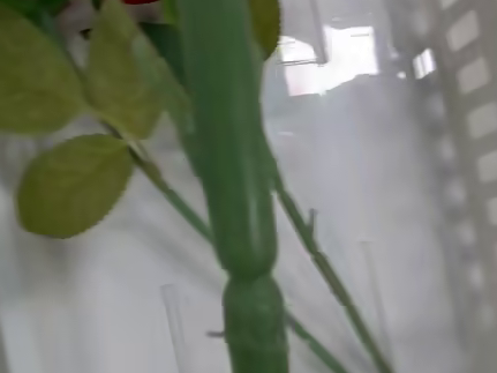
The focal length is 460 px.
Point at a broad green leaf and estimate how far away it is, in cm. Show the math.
Pixel: (74, 187)
Opposite edges: (55, 148), (93, 224)
Size in the image = √((93 - 55)² + (224 - 148)²) = 85 px
Real size ≈ 3.1 cm
Distance = focal length · real size / size in the image = 460 · 3.1 / 85 = 16.8 cm
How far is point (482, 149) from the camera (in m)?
0.25
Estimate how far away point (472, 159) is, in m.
0.26
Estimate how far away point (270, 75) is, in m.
0.25
